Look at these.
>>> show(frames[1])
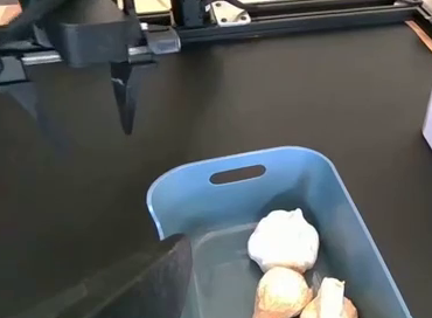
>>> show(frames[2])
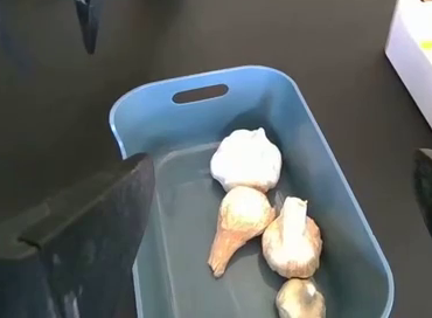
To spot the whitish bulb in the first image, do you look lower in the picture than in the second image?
Yes.
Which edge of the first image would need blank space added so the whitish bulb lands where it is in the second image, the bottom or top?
Bottom.
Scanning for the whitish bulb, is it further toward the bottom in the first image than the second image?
Yes.
